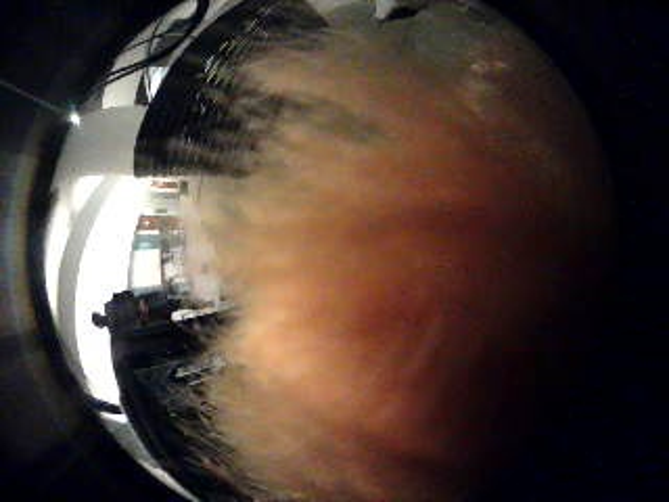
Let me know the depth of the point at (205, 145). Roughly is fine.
About 11 cm from the camera.

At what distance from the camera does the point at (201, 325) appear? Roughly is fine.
Close to 20 cm.

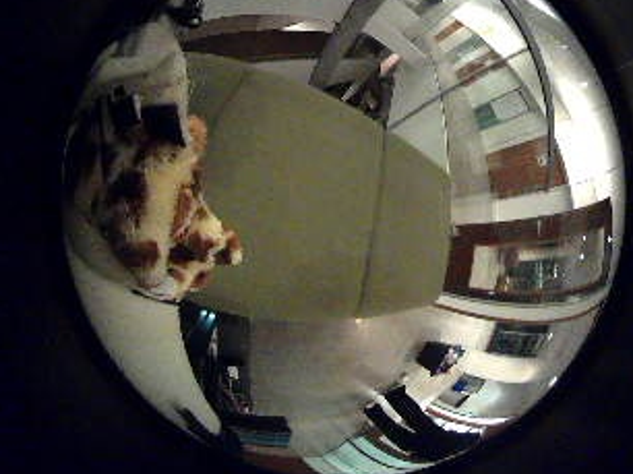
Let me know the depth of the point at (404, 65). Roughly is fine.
About 233 cm from the camera.

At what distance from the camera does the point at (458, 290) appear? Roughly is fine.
Close to 121 cm.

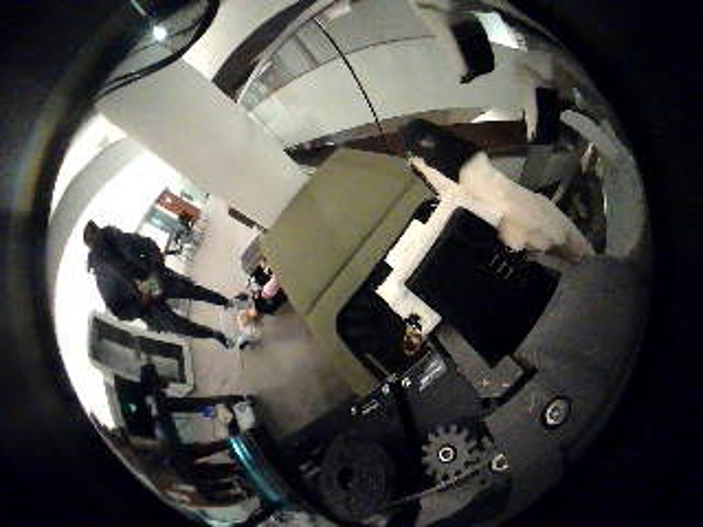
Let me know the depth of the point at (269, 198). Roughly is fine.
About 109 cm from the camera.

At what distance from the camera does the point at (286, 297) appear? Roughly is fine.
Close to 132 cm.

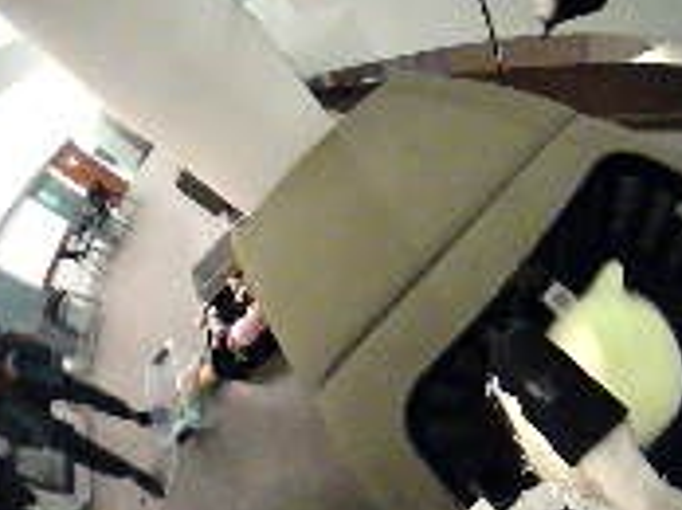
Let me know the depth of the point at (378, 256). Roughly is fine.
About 54 cm from the camera.

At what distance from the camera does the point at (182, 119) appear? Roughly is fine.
Close to 90 cm.

